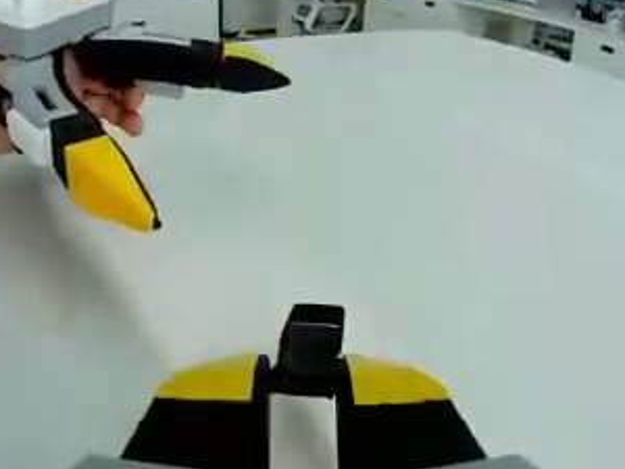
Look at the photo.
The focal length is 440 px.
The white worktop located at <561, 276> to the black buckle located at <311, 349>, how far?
Approx. 0.150 meters
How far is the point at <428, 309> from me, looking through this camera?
Approx. 0.191 meters
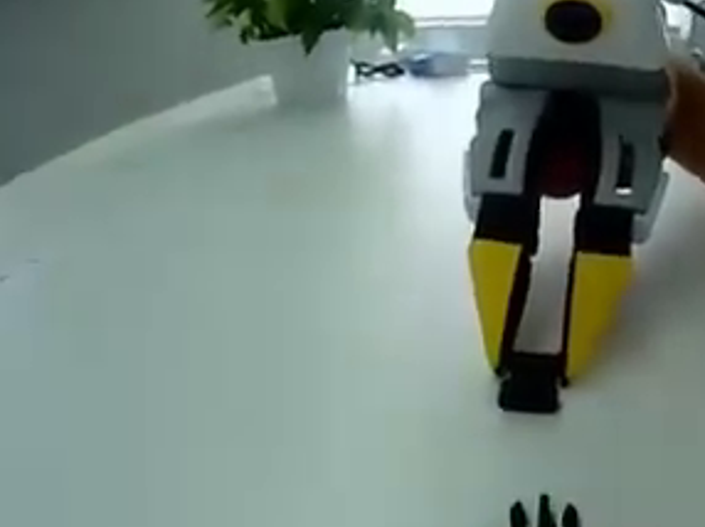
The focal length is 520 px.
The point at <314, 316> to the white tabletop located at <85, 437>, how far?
Approx. 0.120 meters
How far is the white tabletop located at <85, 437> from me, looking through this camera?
Approx. 0.190 meters
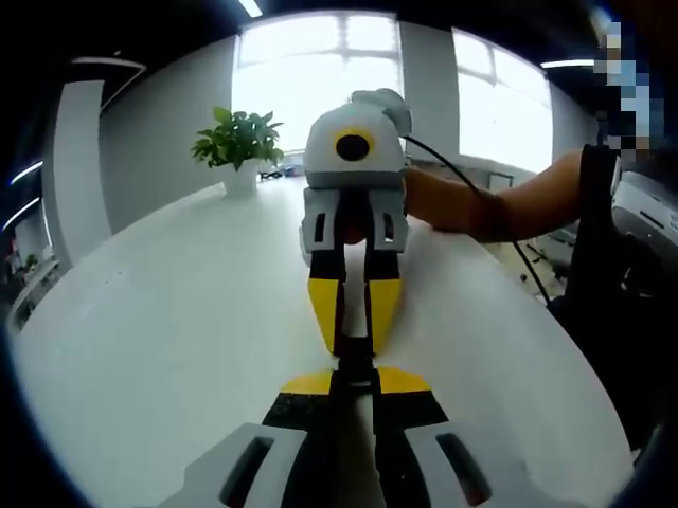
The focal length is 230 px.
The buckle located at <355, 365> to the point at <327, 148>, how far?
Approx. 0.148 meters
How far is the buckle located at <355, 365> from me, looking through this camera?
Approx. 0.129 meters
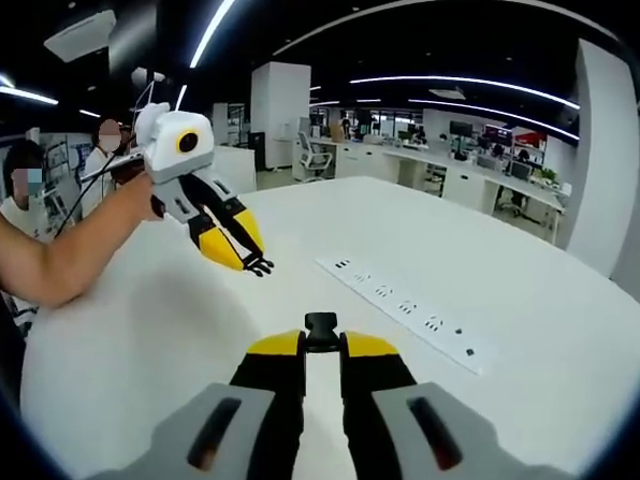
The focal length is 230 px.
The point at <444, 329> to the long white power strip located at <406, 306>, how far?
Approx. 0.059 meters
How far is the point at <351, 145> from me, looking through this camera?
Approx. 2.643 meters
